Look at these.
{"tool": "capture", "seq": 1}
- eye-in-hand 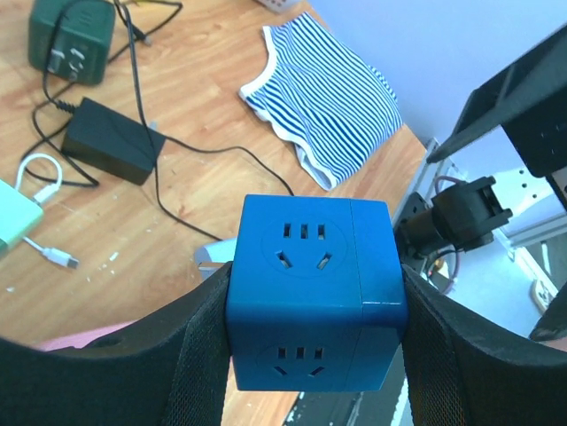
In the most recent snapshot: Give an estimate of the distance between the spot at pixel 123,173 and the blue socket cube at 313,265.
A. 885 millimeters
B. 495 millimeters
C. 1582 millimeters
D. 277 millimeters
D. 277 millimeters
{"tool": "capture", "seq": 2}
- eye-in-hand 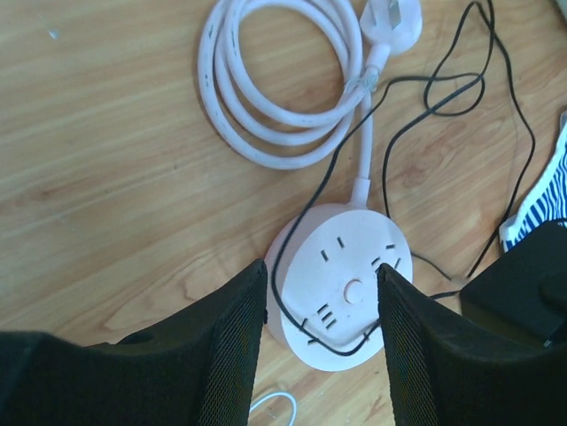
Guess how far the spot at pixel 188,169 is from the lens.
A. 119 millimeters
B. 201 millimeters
B. 201 millimeters
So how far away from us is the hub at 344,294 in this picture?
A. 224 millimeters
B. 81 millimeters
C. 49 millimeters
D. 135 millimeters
A. 224 millimeters
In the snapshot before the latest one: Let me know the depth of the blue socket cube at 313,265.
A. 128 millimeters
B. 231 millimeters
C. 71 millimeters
A. 128 millimeters
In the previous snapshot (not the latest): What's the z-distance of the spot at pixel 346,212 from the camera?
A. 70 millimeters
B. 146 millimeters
B. 146 millimeters
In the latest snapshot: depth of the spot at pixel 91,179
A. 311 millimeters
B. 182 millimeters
B. 182 millimeters
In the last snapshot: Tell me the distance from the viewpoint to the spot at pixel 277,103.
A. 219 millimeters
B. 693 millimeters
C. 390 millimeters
A. 219 millimeters
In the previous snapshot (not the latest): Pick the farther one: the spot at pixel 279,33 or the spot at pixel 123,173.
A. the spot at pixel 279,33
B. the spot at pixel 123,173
A. the spot at pixel 279,33
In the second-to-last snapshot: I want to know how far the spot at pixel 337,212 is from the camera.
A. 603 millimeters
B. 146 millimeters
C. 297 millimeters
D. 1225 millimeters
B. 146 millimeters
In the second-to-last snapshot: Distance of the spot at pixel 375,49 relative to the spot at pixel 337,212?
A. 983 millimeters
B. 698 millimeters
B. 698 millimeters
